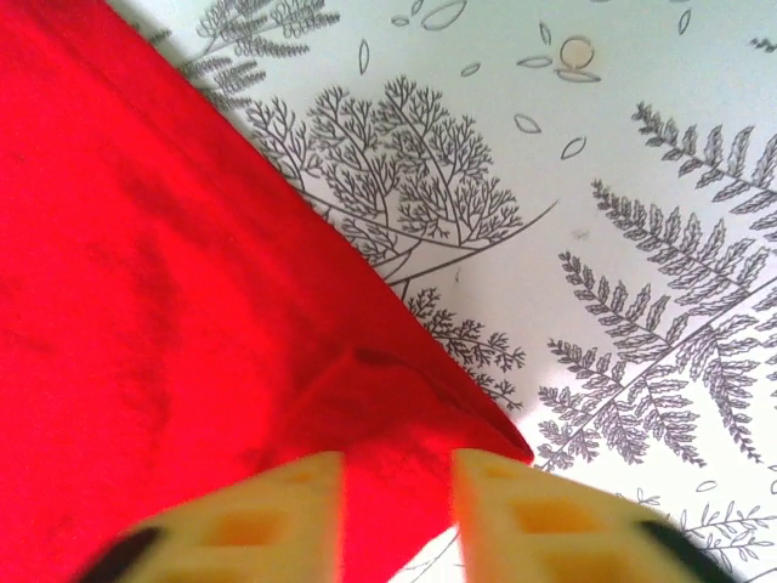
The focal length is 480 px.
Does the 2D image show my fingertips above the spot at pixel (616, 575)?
Yes.

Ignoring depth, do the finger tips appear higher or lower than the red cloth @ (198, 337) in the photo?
Lower.

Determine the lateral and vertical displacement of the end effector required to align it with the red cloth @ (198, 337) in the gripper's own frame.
Left 2 inches, up 0 inches.

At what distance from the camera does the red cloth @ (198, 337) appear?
5 inches.

